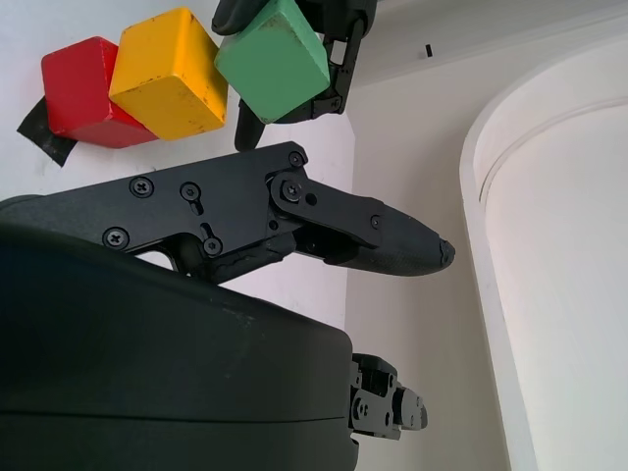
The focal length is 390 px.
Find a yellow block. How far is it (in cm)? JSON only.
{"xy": [167, 82], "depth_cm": 20.2}
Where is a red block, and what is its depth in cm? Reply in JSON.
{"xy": [77, 71], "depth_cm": 22.1}
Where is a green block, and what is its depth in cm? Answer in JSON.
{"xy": [273, 63], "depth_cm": 21.8}
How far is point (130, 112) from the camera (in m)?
0.225
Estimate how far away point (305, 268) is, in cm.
60.8
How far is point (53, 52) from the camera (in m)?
0.227
